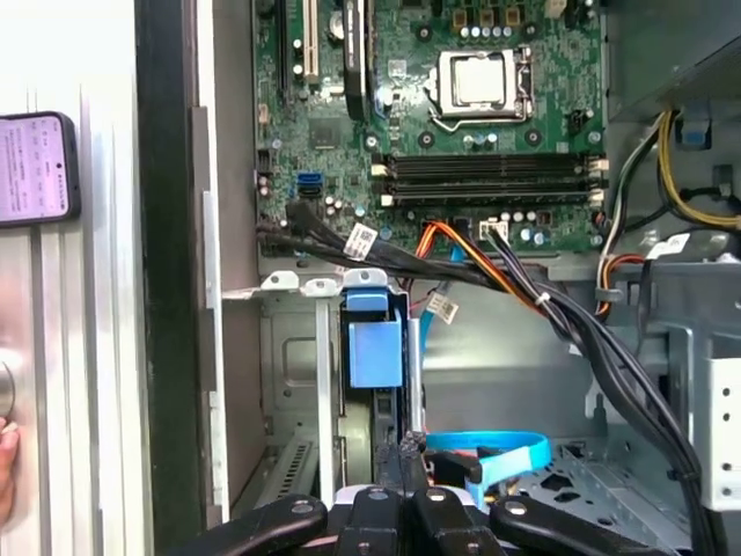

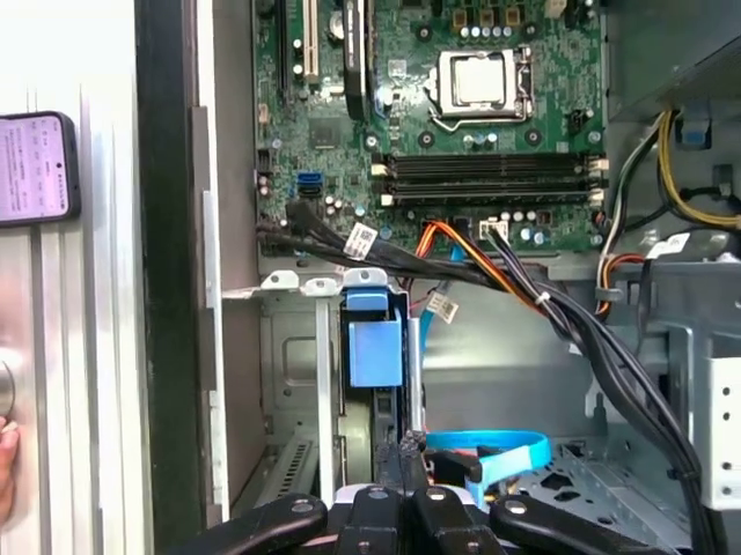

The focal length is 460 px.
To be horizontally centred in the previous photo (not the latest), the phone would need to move right.
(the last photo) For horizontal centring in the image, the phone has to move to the right.
